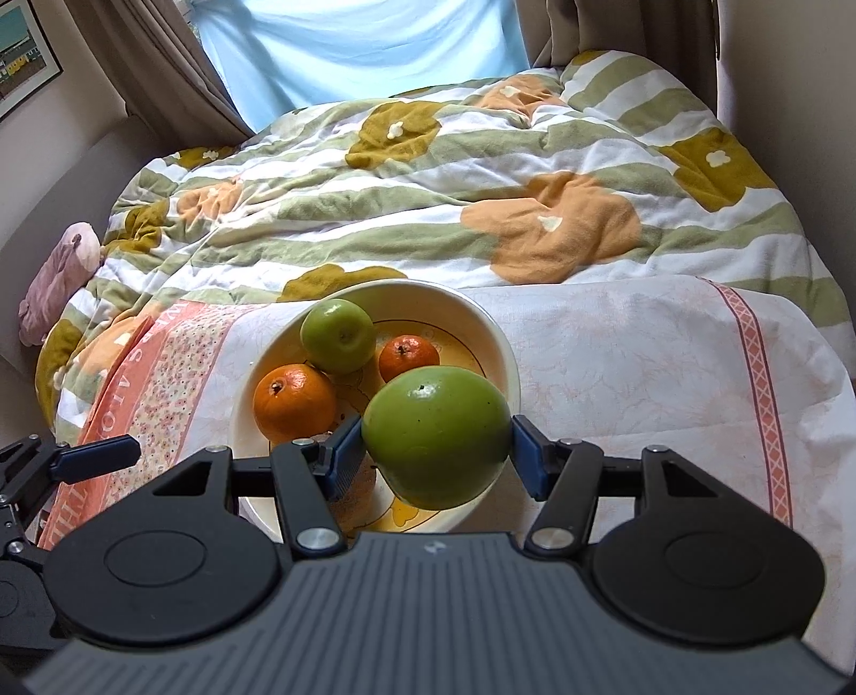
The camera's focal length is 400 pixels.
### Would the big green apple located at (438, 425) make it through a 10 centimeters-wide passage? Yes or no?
Yes

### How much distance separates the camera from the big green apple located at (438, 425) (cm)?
11.4 centimeters

